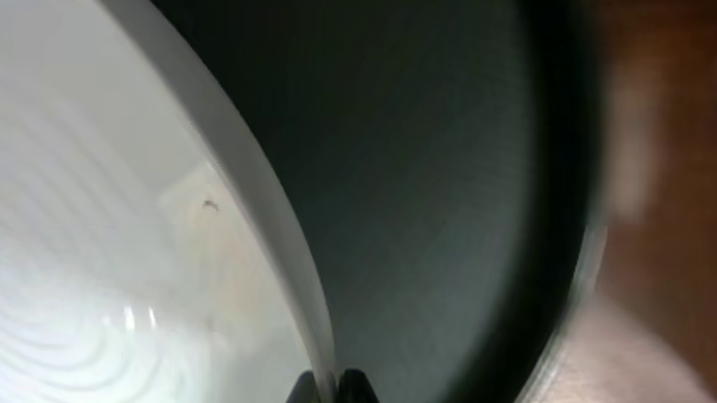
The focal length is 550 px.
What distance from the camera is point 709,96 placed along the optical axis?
221mm

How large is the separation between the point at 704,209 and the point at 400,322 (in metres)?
0.14

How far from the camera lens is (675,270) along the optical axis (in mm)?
234

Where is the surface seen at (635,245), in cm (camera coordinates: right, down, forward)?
(11.4, 1.8, 23.0)

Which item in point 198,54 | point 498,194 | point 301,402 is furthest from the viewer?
point 498,194

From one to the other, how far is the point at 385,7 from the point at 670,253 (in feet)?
0.51

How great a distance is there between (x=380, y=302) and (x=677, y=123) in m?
0.14

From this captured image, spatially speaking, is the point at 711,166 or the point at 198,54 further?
the point at 711,166

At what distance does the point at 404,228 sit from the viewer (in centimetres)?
21.5

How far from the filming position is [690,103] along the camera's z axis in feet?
0.72

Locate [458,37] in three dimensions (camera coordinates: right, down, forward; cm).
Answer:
(3.7, -6.1, 20.4)

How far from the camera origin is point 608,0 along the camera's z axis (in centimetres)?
21.0

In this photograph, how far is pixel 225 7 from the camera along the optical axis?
194 mm

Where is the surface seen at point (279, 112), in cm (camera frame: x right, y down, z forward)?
(-3.0, -3.3, 20.3)

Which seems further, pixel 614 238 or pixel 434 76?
pixel 614 238

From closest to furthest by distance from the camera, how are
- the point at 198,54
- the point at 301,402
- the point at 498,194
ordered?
1. the point at 301,402
2. the point at 198,54
3. the point at 498,194

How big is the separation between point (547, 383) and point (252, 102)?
0.560 ft

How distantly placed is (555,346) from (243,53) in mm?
172

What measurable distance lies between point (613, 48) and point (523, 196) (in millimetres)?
66

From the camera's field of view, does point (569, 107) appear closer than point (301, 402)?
No

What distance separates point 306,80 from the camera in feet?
0.66

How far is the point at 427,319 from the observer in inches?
8.81

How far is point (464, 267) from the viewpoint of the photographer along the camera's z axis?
8.70 inches
